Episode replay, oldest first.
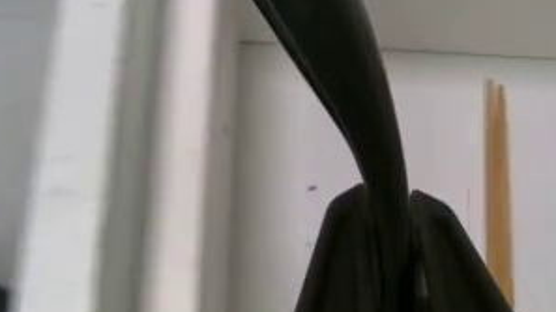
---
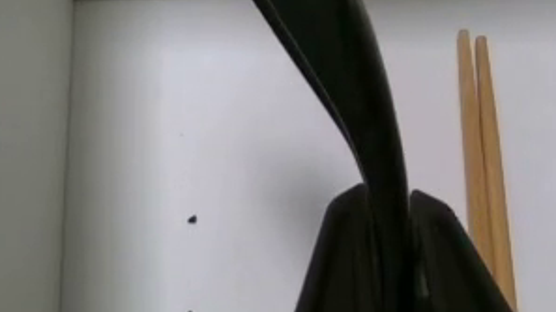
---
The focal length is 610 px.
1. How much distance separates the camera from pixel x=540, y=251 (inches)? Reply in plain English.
It's about 7.4 inches away.
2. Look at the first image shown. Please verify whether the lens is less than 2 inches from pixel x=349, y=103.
no
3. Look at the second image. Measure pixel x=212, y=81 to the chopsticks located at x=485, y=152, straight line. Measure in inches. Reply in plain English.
Best guess: 3.9 inches.
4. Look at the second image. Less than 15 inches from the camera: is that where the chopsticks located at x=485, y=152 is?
yes
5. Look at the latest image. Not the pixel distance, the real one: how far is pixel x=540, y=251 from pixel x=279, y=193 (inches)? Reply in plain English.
Estimated: 3.4 inches.
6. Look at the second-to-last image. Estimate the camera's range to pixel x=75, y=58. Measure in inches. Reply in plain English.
I'd say 6.4 inches.
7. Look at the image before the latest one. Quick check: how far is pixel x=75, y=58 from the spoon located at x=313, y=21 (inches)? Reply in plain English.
3.9 inches or so.
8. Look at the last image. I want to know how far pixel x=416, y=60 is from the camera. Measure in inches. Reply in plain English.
8.6 inches, roughly.
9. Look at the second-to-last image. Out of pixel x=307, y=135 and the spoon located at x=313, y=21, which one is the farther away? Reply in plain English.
I think pixel x=307, y=135.
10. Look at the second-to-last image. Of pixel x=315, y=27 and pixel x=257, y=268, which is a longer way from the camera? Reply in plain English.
Pixel x=257, y=268 is the more distant one.
